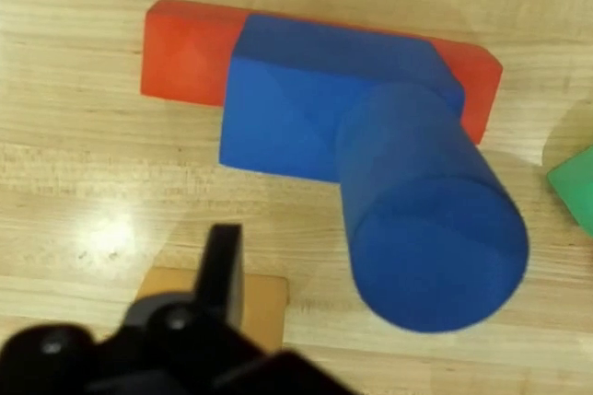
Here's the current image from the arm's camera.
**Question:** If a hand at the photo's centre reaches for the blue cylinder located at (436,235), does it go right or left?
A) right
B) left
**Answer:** A

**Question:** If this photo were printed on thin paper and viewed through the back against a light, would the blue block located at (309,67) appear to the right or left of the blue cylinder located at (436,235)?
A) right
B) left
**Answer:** A

